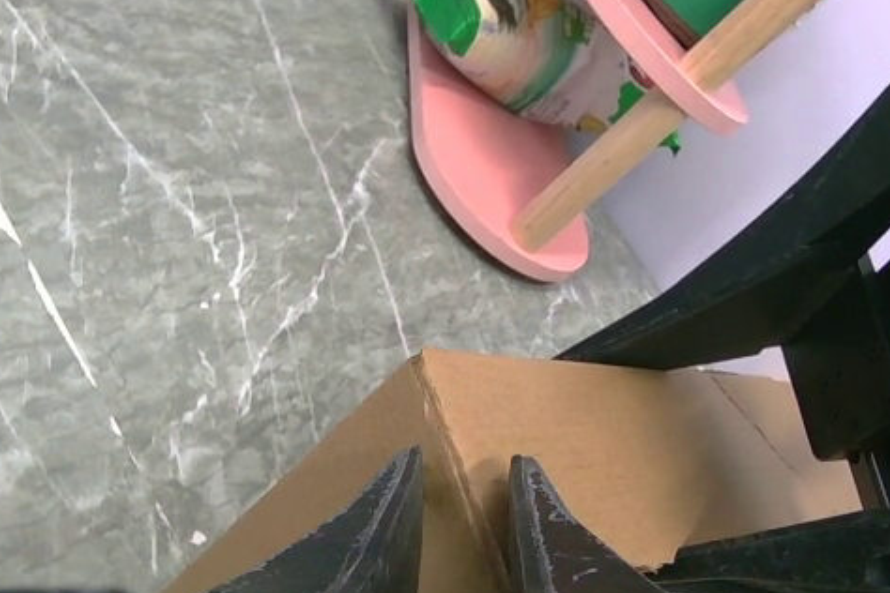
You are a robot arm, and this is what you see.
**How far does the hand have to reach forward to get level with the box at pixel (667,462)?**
2.9 cm or so.

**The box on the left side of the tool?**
No.

